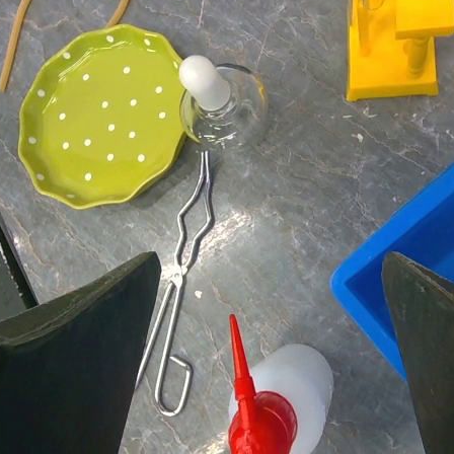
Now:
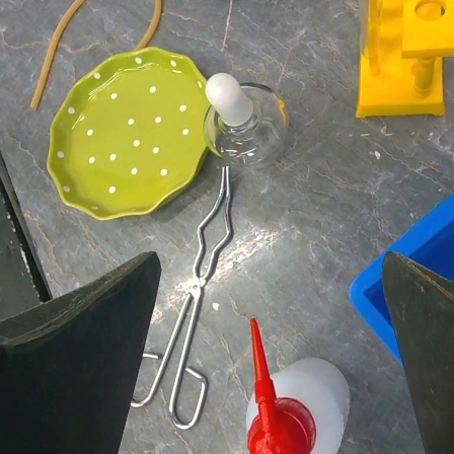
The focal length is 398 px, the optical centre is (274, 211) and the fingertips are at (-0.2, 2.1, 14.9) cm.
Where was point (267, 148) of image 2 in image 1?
[247, 131]
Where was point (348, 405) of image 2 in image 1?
[330, 391]
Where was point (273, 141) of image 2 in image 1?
[253, 124]
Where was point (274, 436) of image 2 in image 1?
[254, 433]
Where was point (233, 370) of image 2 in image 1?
[217, 357]
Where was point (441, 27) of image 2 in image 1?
[435, 5]
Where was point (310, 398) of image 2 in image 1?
[291, 390]
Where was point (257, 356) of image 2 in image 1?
[237, 354]
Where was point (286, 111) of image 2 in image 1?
[265, 93]
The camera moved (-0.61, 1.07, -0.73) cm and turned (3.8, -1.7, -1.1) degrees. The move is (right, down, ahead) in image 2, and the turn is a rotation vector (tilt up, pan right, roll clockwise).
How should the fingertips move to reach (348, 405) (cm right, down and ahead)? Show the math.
Same point in image 1: (330, 391)
Lens distortion: small
With the camera's turn undone = (330, 391) rotated by (-3.8, 1.7, 1.1) degrees = (340, 426)
Shift in y = 426 - 405 = 21 px
Pixels from centre = 426 - 211 = 215 px
Depth = (focal length * move down - pixels from centre * move ahead) / shift = (398 * 1.07 - 215 * (-0.73)) / 21 = (425.86 - (-156.95)) / 21 = 582.81 / 21 = 27.8 cm
Right of the camera ≈ 5.2 cm
Down from the camera ≈ 13.7 cm
Offset = (right, down, depth) - fingertips = (5.2, 13.7, 27.8) - (-0.2, 2.1, 14.9) = (5.4, 11.6, 12.9) cm
Is that point where the fingertips would close? no
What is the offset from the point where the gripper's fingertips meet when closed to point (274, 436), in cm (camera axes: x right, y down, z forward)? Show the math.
Same point in image 1: (254, 433)
Lens distortion: small
With the camera's turn undone = (254, 433) rotated by (-3.8, 1.7, 1.1) degrees = (261, 468)
Shift in y = 468 - 436 = 32 px
Pixels from centre = 468 - 211 = 257 px
Depth = (focal length * move down - pixels from centre * move ahead) / shift = (398 * 1.07 - 257 * (-0.73)) / 32 = (425.86 - (-187.61)) / 32 = 613.47 / 32 = 19.2 cm
Right of the camera = (x - centre x) * depth / focal length = (274 - 274) * 19.2 / 398 = 0.0 cm
Down from the camera = (y - centre y) * depth / focal length = (436 - 211) * 19.2 / 398 = 10.9 cm
Offset = (right, down, depth) - fingertips = (0.0, 10.9, 19.2) - (-0.2, 2.1, 14.9) = (0.2, 8.8, 4.3) cm
Is that point where the fingertips would close? no
